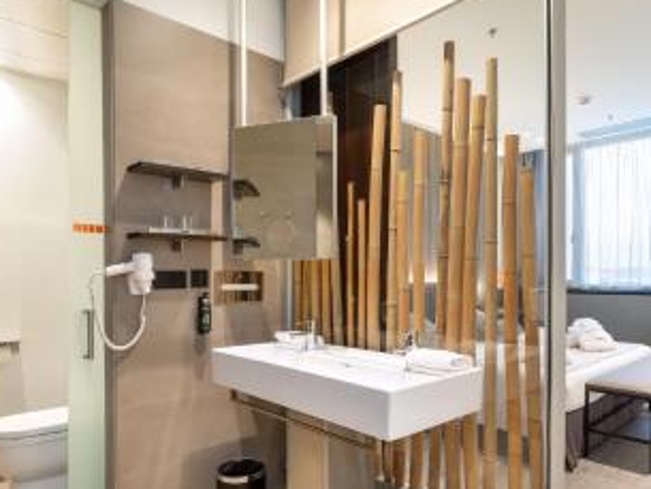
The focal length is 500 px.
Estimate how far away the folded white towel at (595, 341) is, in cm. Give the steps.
Edge pixels: (579, 344), (617, 343)
Physical size ≈ 31.2 cm
Size in pixels = √((617 - 579)² + (344 - 343)²) = 38 px
Depth = focal length × physical size / size in pixels = 500 × 31.2 / 38 = 410.5 cm
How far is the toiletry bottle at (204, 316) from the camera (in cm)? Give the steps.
Edge pixels: (203, 291), (203, 335)
Physical size ≈ 21.7 cm
Size in pixels = 335 - 291 = 44 px
Depth = focal length × physical size / size in pixels = 500 × 21.7 / 44 = 246.6 cm
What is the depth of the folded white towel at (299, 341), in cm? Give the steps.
Edge pixels: (273, 337), (324, 342)
Physical size ≈ 24.0 cm
Size in pixels = √((324 - 273)² + (342 - 337)²) = 51 px
Depth = focal length × physical size / size in pixels = 500 × 24.0 / 51 = 235.3 cm
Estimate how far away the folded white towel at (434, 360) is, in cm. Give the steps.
Edge pixels: (403, 358), (474, 365)
Physical size ≈ 25.6 cm
Size in pixels = √((474 - 403)² + (365 - 358)²) = 71 px
Depth = focal length × physical size / size in pixels = 500 × 25.6 / 71 = 180.3 cm
